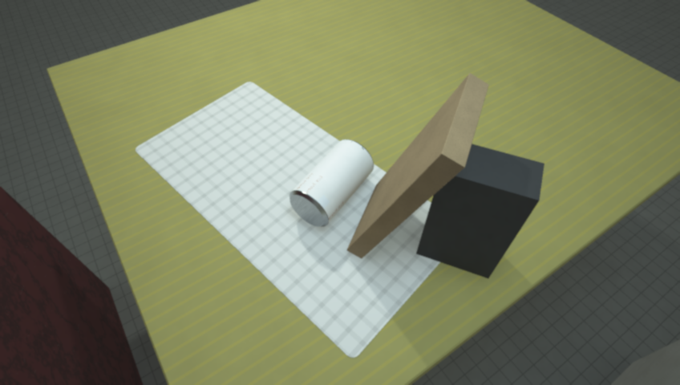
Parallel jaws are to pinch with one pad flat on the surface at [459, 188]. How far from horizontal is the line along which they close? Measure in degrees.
0
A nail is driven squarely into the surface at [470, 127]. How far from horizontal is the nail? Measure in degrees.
69
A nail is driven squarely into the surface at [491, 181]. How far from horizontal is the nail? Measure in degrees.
89
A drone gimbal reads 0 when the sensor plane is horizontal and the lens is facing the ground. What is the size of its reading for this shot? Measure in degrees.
37
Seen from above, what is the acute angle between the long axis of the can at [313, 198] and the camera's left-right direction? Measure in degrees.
55
